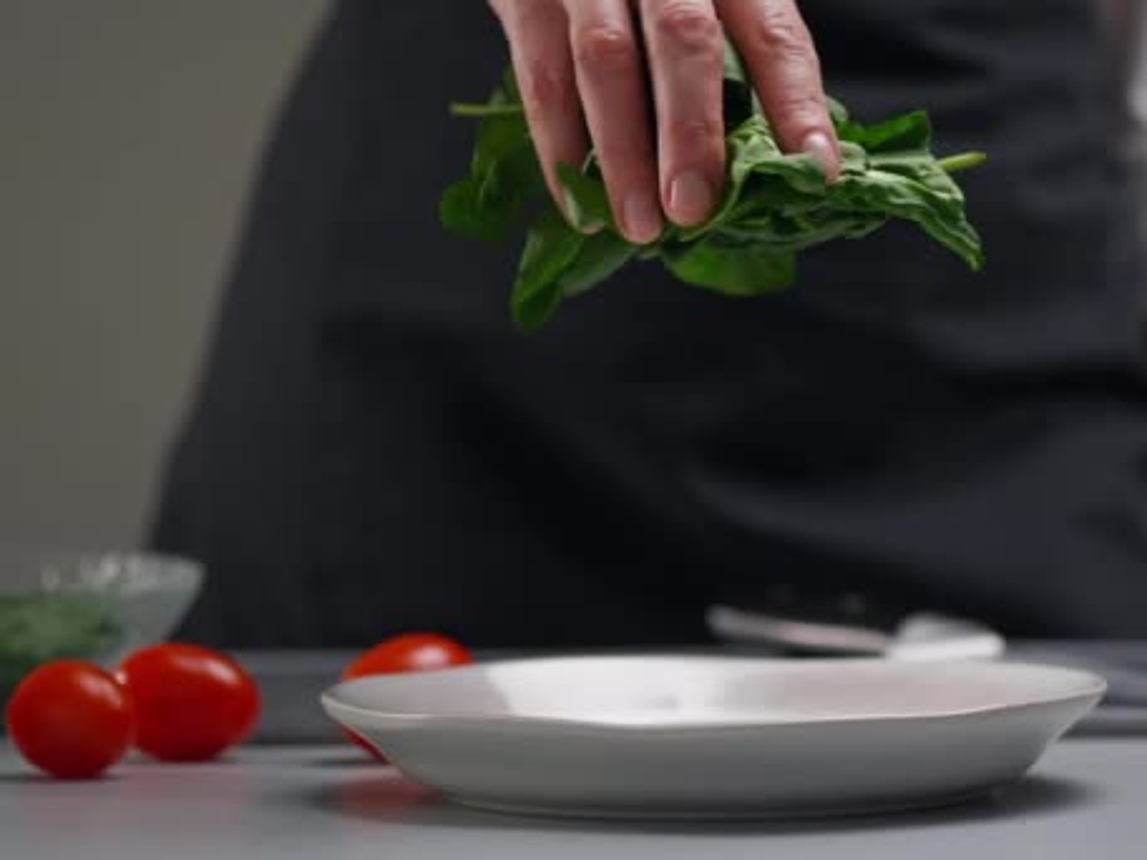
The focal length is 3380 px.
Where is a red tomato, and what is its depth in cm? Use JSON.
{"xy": [189, 702], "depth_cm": 107.7}
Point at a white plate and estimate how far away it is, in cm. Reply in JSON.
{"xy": [715, 733], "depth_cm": 89.7}
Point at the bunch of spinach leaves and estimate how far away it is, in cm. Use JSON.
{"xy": [738, 225], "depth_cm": 100.3}
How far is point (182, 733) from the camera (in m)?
1.078
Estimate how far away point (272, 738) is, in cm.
112.6
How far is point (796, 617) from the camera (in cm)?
138.5
